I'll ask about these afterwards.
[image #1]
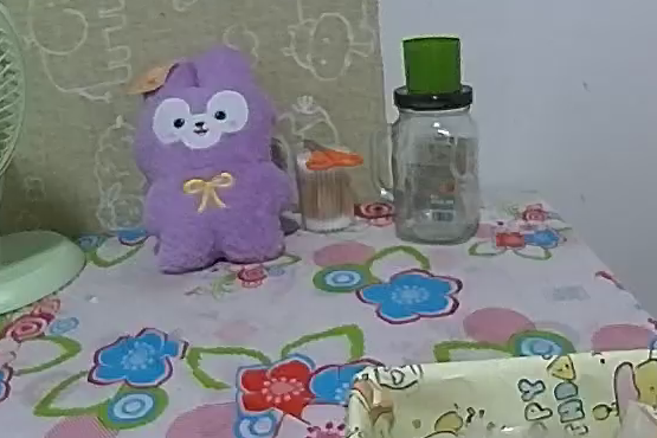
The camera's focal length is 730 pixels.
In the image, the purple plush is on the left.
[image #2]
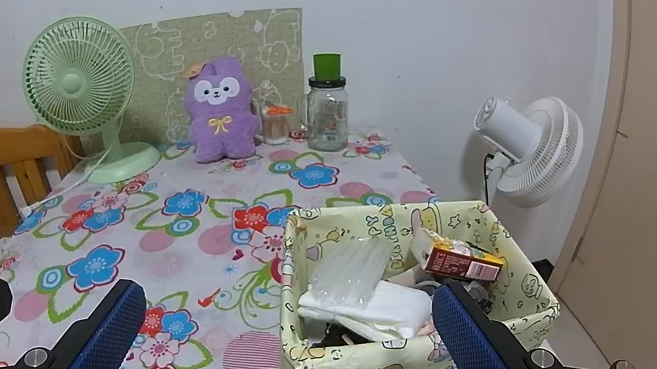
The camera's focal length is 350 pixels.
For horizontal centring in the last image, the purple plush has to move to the right.
